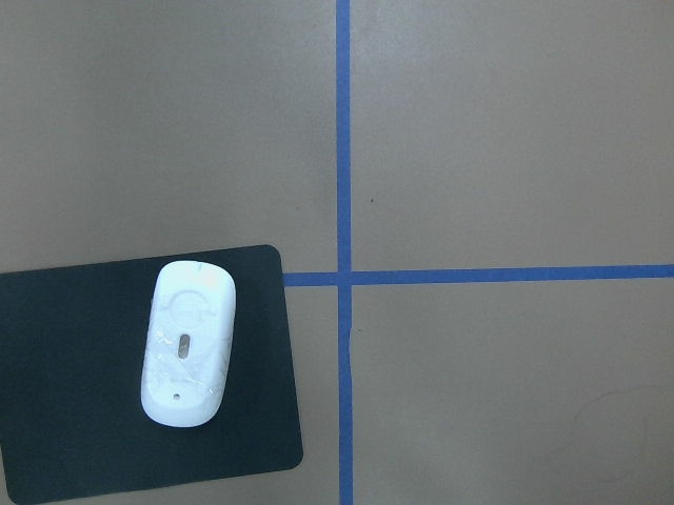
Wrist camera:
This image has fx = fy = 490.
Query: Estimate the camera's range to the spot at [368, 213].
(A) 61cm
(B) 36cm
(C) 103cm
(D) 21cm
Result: B
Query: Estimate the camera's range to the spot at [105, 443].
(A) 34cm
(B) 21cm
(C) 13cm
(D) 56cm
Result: A
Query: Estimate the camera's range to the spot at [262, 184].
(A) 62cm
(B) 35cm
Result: B
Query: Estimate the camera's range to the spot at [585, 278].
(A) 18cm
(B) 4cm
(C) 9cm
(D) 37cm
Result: D
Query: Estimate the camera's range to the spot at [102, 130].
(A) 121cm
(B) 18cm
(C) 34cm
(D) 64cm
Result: C
